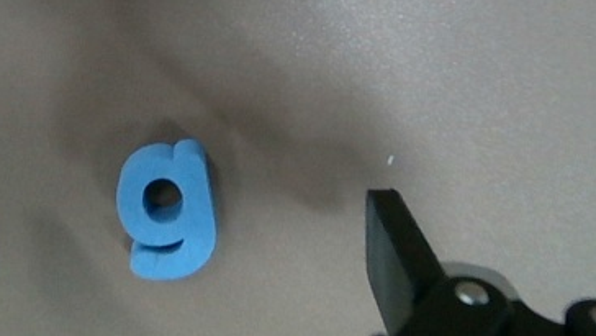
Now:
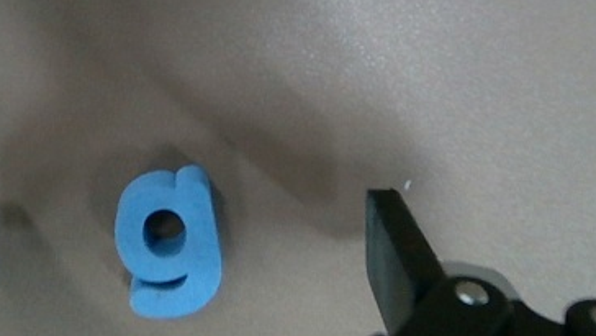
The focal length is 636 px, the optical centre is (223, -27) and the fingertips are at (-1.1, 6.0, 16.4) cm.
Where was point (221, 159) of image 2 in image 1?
[216, 133]
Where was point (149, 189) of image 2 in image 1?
[149, 160]
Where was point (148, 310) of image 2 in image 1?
[146, 272]
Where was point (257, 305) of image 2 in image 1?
[249, 270]
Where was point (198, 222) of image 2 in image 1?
[194, 191]
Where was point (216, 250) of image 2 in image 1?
[211, 218]
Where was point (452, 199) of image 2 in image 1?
[433, 174]
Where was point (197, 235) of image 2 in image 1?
[193, 203]
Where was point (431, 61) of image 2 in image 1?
[413, 44]
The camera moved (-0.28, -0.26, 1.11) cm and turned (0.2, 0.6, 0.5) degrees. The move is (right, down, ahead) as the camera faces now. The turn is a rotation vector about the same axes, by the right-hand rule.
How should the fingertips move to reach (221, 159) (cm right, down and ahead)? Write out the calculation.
In image 1: (216, 133)
Lens distortion: small
Without the rotation = (216, 133) rotated by (-0.2, -0.6, -0.5) degrees = (211, 135)
Parallax in y = 135 - 159 = -24 px
Pixels from centre = 135 - (-27) = 162 px
Depth = (focal length * move down - pixels from centre * move ahead) / parallax = (636 * (-0.26) - 162 * 1.11) / (-24) = (-165.36 - 179.82) / (-24) = -345.18 / (-24) = 14.4 cm
Right of the camera = (x - centre x) * depth / focal length = (221 - 223) * 14.4 / 636 = 0.0 cm
Down from the camera = (y - centre y) * depth / focal length = (159 - (-27)) * 14.4 / 636 = 4.2 cm
From the fingertips = (right, down, depth) - fingertips = (0.0, 4.2, 14.4) - (-1.1, 6.0, 16.4) = (1.1, -1.8, -2.0) cm
Between the fingers? no
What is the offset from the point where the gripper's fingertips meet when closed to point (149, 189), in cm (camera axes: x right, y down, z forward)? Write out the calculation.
In image 1: (149, 160)
Lens distortion: small
Without the rotation = (149, 160) rotated by (-0.2, -0.6, -0.5) degrees = (144, 163)
Parallax in y = 163 - 189 = -26 px
Pixels from centre = 163 - (-27) = 190 px
Depth = (focal length * move down - pixels from centre * move ahead) / parallax = (636 * (-0.26) - 190 * 1.11) / (-26) = (-165.36 - 210.9) / (-26) = -376.26 / (-26) = 14.5 cm
Right of the camera = (x - centre x) * depth / focal length = (149 - 223) * 14.5 / 636 = -1.7 cm
Down from the camera = (y - centre y) * depth / focal length = (189 - (-27)) * 14.5 / 636 = 4.9 cm
From the fingertips = (right, down, depth) - fingertips = (-1.7, 4.9, 14.5) - (-1.1, 6.0, 16.4) = (-0.6, -1.1, -1.9) cm
Between the fingers? maybe
